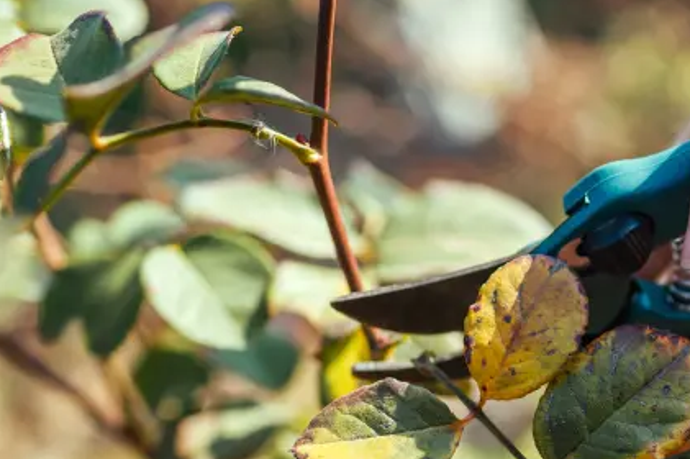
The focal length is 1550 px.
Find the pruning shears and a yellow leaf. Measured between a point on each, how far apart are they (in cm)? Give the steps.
Pruning shears: at (662, 217), depth ≈ 43.3 cm
Yellow leaf: at (381, 438), depth ≈ 35.7 cm
Gap in the image plane ≈ 9.2 cm
Depth gap = 43.3 - 35.7 = 7.6 cm
Distance = √(gap in the image plane² + depth gap²) = √(9.2² + 7.6²) = 11.9 cm
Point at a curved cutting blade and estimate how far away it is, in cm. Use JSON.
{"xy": [420, 302], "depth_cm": 41.0}
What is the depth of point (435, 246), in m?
0.491
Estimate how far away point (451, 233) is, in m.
0.498
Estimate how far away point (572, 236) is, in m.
0.413
